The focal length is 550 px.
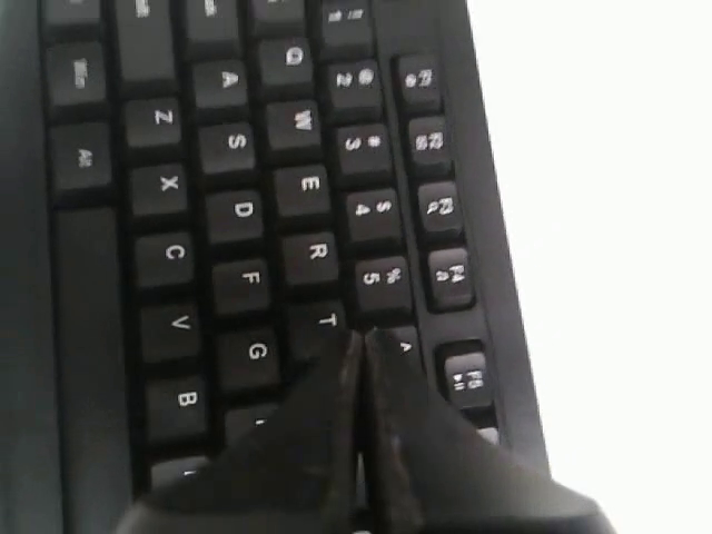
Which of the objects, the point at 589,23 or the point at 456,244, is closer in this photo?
the point at 456,244

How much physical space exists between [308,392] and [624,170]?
0.140 metres

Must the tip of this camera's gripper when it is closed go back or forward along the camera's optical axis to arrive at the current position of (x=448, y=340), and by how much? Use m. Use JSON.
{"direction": "forward", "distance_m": 0.031}

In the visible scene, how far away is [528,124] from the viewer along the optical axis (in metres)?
0.179

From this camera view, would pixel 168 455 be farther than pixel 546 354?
No

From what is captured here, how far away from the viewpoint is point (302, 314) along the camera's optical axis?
14.6cm

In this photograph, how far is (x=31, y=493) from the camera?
13.8cm

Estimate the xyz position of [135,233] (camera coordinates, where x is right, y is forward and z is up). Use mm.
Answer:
(-59, 148, 3)

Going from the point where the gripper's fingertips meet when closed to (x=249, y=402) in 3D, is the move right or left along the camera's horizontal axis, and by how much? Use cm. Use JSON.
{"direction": "left", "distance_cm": 2.9}

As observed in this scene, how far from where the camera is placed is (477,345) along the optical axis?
0.494 feet

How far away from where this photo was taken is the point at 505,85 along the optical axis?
0.181m

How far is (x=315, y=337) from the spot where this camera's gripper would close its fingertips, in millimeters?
30

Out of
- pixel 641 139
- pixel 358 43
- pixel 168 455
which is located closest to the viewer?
pixel 168 455

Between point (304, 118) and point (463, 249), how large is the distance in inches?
2.28

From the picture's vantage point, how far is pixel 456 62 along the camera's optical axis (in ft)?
0.539

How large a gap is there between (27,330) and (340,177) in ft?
0.302

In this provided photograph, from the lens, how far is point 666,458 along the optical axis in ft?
0.544

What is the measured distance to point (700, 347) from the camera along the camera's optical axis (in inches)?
6.77

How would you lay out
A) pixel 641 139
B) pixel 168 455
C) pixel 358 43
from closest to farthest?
pixel 168 455
pixel 358 43
pixel 641 139

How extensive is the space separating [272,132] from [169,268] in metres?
0.046

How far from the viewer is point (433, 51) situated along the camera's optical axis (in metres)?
0.164

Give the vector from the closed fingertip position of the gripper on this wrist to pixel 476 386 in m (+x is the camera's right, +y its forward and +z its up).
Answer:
(0.031, 0.026, -0.004)

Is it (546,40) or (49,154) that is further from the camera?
(546,40)

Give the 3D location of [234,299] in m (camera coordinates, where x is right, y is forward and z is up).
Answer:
(-0.032, 0.146, -0.015)

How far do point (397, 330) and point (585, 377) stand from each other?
0.065m

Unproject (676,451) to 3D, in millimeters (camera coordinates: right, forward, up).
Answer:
(97, 166, -62)

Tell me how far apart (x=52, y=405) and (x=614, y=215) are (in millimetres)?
172
